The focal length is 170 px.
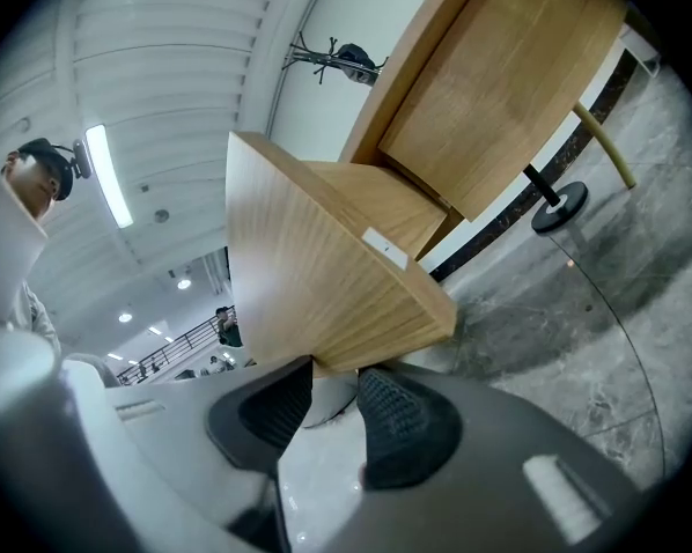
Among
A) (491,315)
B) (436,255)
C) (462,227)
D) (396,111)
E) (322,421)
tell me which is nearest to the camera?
(396,111)

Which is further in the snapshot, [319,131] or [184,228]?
[184,228]

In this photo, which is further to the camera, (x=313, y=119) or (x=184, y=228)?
(x=184, y=228)

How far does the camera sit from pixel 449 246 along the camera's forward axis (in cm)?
104.6

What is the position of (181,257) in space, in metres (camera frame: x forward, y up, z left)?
(2.126, 0.287, 2.612)

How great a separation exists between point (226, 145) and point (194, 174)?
55.5 centimetres

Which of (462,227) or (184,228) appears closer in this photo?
(462,227)

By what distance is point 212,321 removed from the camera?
6185 mm

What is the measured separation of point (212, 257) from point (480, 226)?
6966 millimetres

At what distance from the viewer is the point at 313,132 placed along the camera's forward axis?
4.517ft

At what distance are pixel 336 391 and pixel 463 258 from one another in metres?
1.05

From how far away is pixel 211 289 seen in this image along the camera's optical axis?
6687 millimetres

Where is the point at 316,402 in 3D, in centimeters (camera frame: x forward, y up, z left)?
(61.8, -50.7, 11.3)

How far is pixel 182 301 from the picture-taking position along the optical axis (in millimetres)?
5653

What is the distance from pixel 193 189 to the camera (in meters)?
1.73

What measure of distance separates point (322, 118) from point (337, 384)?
6.459 feet

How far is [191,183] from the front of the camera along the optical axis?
64.65 inches

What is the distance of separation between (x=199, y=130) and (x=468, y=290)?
2806 mm

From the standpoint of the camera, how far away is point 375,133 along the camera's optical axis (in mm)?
142

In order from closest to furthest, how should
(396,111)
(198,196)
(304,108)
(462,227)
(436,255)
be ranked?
(396,111) < (462,227) < (436,255) < (304,108) < (198,196)

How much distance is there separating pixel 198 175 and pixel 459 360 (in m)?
2.98

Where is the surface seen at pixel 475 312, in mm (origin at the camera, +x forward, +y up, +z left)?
(542, -130, -454)

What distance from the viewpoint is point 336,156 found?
138.5cm
